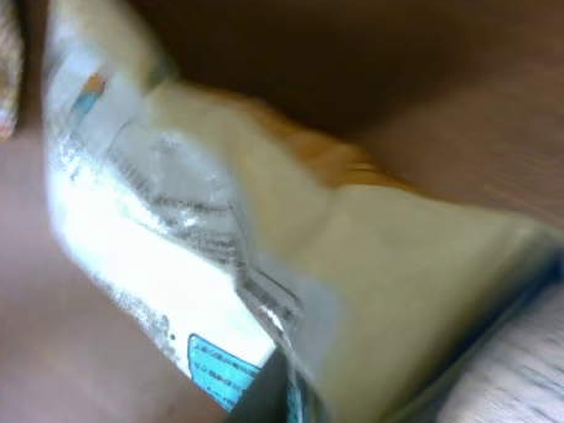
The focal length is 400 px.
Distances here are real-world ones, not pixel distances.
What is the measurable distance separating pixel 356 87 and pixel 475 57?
0.04m

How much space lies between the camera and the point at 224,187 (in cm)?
12.2

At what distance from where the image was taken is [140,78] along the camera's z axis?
147 mm

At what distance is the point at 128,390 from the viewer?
264mm

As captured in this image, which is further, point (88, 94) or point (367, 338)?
point (88, 94)

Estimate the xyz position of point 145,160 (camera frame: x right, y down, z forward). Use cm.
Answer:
(-4.6, -1.7, 14.3)

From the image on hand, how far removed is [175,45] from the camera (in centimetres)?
18.5

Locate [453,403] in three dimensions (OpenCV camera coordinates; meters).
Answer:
(0.070, 0.079, 0.158)

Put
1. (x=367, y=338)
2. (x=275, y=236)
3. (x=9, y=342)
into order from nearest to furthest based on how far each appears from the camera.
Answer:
(x=367, y=338) → (x=275, y=236) → (x=9, y=342)

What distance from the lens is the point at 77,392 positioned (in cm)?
29.4

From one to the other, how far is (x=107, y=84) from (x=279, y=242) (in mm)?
96

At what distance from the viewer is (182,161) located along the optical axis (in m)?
0.13

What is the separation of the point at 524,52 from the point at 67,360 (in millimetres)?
320

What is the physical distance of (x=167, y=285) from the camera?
145 millimetres

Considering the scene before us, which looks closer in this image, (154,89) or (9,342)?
(154,89)

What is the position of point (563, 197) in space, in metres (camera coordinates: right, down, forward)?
(0.093, -0.005, 0.123)

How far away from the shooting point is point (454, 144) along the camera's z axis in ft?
0.45

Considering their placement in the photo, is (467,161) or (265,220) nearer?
(265,220)

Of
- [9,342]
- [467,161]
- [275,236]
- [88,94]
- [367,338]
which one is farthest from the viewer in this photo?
[9,342]

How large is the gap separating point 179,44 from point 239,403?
0.16 meters

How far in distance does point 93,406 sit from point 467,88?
30.4 centimetres

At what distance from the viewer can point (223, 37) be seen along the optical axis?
0.17m

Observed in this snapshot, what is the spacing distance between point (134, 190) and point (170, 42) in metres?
0.08
